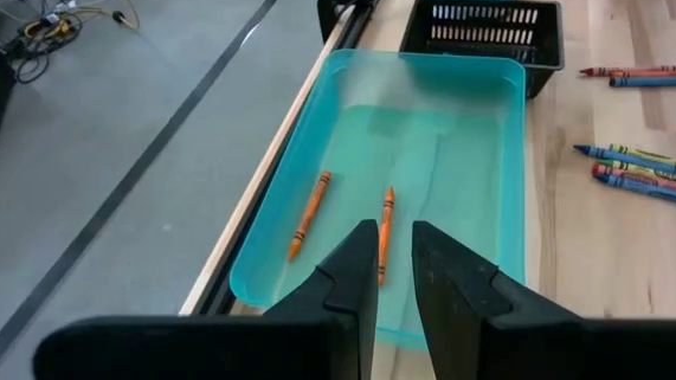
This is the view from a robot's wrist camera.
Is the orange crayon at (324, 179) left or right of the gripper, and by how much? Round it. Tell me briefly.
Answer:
About 2 inches left, I think.
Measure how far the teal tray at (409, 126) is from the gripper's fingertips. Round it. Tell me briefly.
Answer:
About 12 inches.
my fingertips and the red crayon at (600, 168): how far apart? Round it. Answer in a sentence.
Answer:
That's about 12 inches.
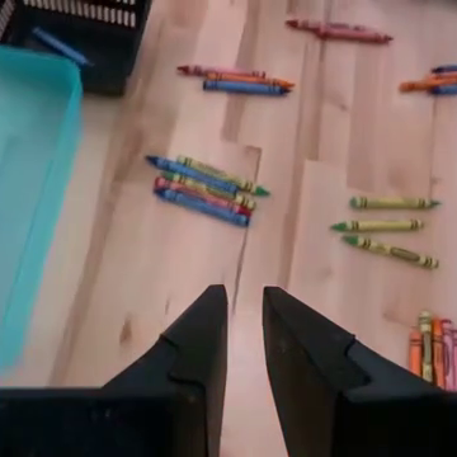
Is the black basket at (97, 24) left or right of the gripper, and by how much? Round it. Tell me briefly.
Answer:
About 5 inches left, I think.
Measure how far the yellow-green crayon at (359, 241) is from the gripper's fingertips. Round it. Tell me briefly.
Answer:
About 12 inches.
